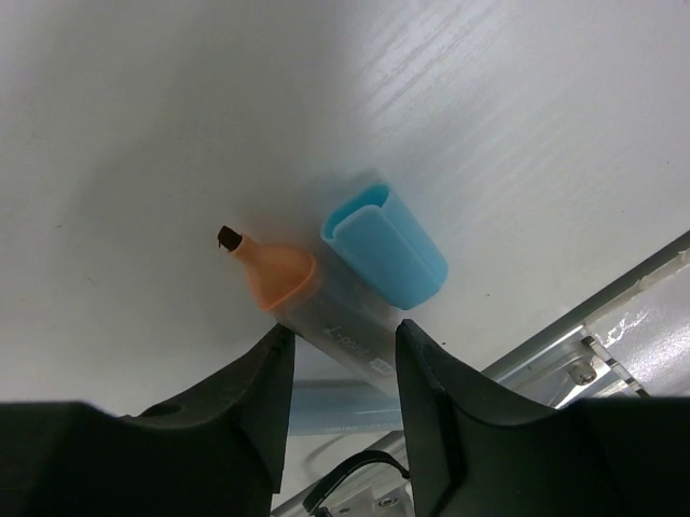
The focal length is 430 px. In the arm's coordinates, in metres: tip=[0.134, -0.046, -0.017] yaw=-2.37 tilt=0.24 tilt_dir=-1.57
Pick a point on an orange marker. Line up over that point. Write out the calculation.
Orange marker: pixel (315, 306)
Going straight down, the gripper lands at: (344, 328)
Offset right in the picture ≈ -0.010 m
Offset up in the picture ≈ 0.018 m
Picture right, in the arm's axes = (cos(yaw), sin(yaw)) = (cos(-2.37), sin(-2.37)) = (-0.717, -0.697)
Picture up, in the arm's axes = (-sin(yaw), cos(yaw)) = (0.697, -0.717)
Move = offset right × picture right + offset up × picture up = -0.010 × (-0.717, -0.697) + 0.018 × (0.697, -0.717) = (0.020, -0.006) m
Goal = tip + move = (0.134, -0.046) + (0.020, -0.006) = (0.154, -0.052) m
Length of the move = √(0.020² + (-0.006)²) = 0.021 m
Lined up already (within 0.02 m)? 0.021 ≥ 0.02, so no
